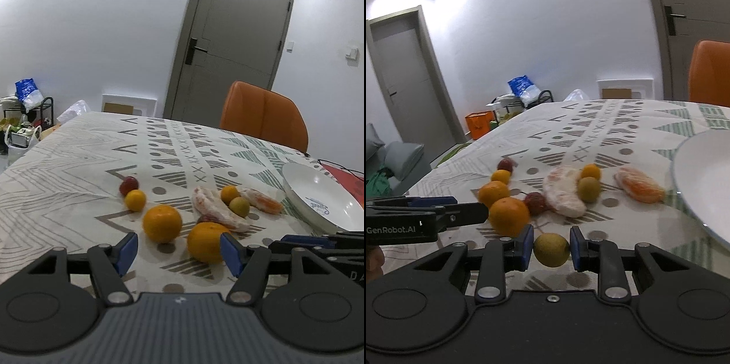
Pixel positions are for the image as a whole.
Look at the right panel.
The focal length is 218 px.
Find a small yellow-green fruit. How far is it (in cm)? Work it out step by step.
Location: (551, 250)
Endpoints: (551, 232), (551, 267)
Size in pixels = 267 - 232 = 35 px
Actual size ~ 2.0 cm
Depth = focal length * actual size / size in pixels = 218 * 2.0 / 35 = 12.5 cm
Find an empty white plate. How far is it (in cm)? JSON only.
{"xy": [721, 195], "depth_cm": 17.6}
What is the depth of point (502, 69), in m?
2.009
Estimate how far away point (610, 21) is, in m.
1.270
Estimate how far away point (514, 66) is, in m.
1.914
